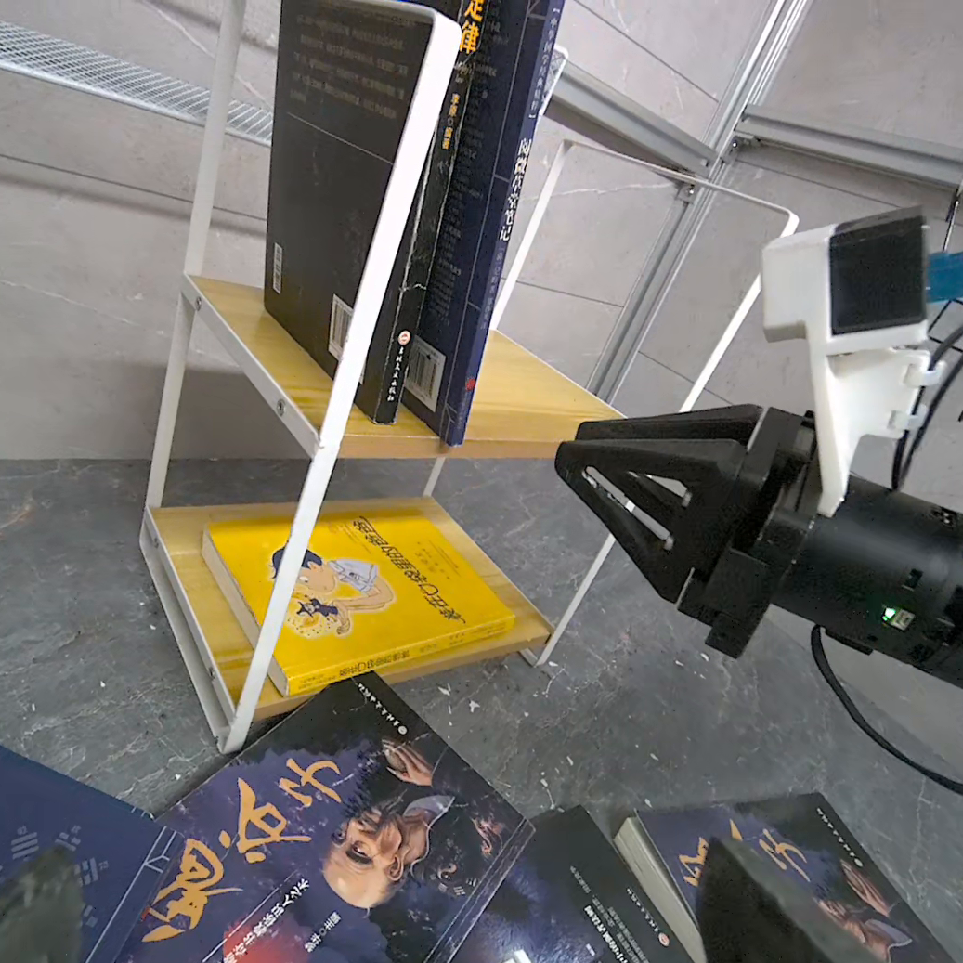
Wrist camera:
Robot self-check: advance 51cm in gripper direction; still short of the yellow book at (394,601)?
Nope.
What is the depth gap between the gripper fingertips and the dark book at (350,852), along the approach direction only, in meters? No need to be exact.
0.16
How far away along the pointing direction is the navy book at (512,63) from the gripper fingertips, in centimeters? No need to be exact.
22
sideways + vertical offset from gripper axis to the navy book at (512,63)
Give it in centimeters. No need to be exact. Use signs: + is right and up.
5, 13
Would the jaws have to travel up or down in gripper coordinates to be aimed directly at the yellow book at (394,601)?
down
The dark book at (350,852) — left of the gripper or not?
Yep.
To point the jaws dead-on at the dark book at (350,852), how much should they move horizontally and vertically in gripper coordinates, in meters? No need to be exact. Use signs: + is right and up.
-0.02, -0.20
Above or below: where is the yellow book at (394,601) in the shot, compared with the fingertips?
Above.
